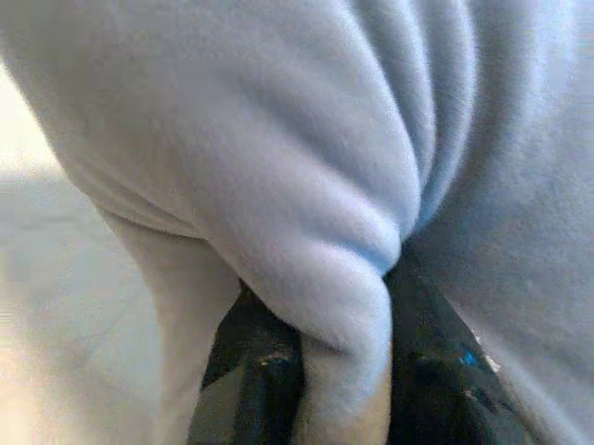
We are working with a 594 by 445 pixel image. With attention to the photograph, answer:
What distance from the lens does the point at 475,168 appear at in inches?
2.90

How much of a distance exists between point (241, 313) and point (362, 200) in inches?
1.05

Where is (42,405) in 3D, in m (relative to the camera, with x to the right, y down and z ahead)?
(-0.157, 0.111, 0.235)

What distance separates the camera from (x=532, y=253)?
80 mm

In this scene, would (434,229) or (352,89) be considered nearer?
(352,89)

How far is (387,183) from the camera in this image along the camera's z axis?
62 mm

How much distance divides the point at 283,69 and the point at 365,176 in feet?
0.067

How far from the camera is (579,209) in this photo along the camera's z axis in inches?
3.04

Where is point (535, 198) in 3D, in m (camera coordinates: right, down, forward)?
(0.047, -0.005, 0.076)

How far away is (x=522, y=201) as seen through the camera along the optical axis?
0.076 m

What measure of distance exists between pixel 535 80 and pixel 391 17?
0.101ft

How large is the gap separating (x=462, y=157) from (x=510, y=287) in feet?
0.106

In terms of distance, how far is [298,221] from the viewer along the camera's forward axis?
0.186 ft

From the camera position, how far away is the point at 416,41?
0.061 metres

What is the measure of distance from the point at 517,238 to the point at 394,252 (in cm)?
3.2

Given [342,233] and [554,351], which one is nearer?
[342,233]

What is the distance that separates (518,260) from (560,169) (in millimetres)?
20

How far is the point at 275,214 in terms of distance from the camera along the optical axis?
0.185ft

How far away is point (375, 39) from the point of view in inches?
2.33

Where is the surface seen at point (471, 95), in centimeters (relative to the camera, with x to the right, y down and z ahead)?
(3.0, -2.3, 6.7)
